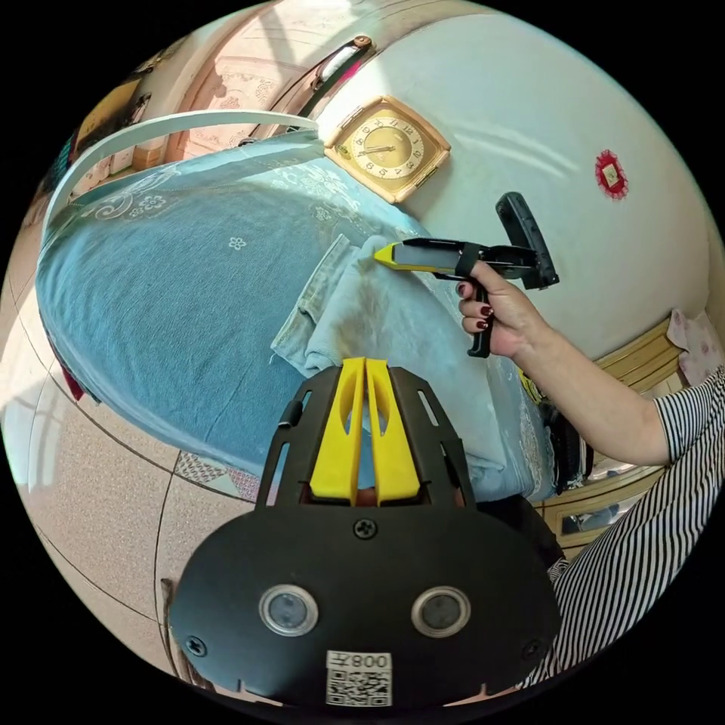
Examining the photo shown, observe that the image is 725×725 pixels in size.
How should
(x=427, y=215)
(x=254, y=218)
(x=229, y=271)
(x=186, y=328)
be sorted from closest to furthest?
(x=186, y=328) < (x=229, y=271) < (x=254, y=218) < (x=427, y=215)

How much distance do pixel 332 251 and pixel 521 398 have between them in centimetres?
110.2

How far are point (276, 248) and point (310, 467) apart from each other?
1.146 feet

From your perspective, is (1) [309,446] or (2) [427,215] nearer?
(1) [309,446]

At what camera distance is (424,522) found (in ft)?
0.159

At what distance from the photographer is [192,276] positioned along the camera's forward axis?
192mm

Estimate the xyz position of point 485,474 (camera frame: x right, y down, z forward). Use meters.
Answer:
(0.291, 0.253, 0.434)

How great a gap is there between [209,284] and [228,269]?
0.123 ft

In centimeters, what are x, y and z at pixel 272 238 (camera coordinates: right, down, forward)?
(-15.8, -22.2, 29.7)

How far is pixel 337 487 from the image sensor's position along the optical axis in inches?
2.48

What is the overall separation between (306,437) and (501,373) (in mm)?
928

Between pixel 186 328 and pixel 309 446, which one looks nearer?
pixel 309 446

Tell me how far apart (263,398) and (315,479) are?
177mm

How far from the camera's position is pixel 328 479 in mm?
65

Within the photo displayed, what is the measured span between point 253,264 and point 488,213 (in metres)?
1.197

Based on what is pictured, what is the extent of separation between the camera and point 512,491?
1.901ft

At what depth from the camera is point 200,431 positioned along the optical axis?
0.556ft

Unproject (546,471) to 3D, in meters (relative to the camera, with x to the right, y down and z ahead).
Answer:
(1.093, 0.612, 0.921)

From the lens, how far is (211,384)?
182 millimetres

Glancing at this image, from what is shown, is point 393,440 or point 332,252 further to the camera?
point 332,252

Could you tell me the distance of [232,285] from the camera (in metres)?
0.227

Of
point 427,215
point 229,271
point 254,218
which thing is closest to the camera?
point 229,271

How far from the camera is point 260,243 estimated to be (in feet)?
0.912
